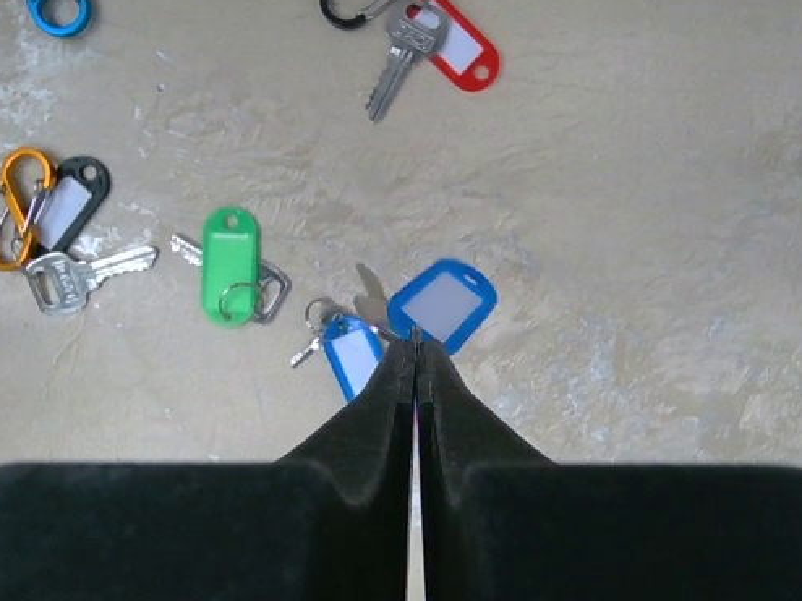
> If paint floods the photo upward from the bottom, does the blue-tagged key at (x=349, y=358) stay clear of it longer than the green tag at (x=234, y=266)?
no
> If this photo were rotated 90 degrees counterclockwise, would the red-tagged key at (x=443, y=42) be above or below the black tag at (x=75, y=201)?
above
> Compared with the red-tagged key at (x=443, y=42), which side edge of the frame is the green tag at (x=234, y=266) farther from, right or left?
right
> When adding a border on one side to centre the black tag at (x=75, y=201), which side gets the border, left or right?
left
